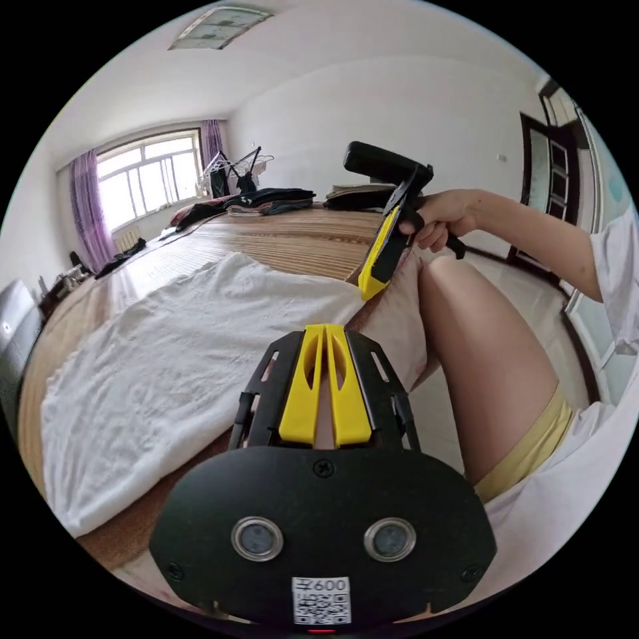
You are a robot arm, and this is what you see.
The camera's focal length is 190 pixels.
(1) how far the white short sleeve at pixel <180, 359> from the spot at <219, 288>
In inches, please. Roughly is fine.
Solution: I'd say 7 inches.
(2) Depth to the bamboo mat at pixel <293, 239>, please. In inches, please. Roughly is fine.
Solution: Close to 19 inches.
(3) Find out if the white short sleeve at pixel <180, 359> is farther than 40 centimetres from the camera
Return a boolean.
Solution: False
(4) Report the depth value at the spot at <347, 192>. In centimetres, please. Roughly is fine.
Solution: Looks like 70 centimetres.
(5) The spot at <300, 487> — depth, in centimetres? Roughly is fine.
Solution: 4 centimetres, roughly.
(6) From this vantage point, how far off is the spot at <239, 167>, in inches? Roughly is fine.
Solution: Looks like 92 inches.
